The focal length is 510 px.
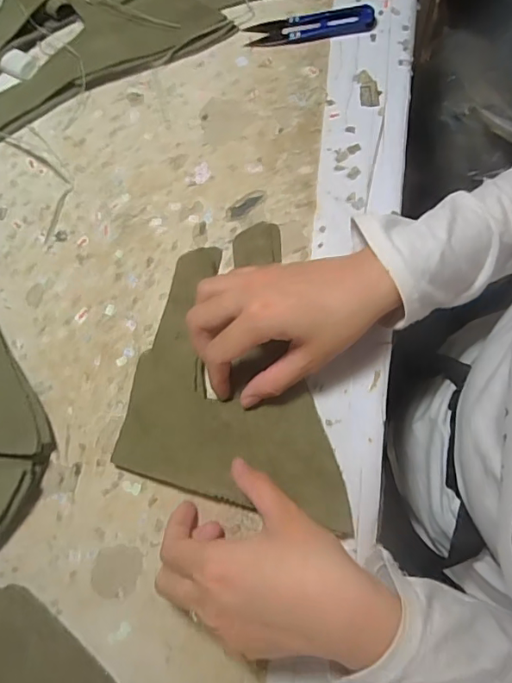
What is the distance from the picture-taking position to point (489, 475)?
0.306 m

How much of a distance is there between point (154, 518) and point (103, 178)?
0.829 ft

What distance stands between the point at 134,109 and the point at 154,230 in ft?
0.349

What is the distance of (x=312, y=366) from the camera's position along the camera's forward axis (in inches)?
12.26

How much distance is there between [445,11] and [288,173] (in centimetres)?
41.3

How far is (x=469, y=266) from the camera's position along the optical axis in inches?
12.75

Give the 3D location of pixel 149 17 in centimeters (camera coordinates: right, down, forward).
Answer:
(-8.1, -25.7, 40.8)

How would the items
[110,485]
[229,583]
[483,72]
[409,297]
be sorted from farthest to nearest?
[483,72], [110,485], [409,297], [229,583]

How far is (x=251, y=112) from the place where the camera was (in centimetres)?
39.4

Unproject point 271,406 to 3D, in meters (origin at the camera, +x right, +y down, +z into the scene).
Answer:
(0.013, 0.042, 0.337)

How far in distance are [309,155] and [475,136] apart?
0.881 ft

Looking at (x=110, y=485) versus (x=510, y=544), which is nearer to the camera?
(x=510, y=544)

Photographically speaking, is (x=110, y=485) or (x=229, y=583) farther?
(x=110, y=485)

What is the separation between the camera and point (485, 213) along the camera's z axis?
12.76 inches

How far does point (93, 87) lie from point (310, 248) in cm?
22.2

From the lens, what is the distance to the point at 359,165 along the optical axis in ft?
1.234

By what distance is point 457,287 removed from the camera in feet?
1.077

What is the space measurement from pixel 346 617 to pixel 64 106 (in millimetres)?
413

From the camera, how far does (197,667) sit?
31.9cm

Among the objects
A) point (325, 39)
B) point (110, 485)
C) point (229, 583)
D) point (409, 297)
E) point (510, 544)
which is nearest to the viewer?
point (510, 544)

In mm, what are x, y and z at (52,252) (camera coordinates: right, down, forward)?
(-148, -67, 394)

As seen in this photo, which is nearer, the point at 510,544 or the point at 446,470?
the point at 510,544

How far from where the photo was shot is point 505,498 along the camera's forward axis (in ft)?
0.776
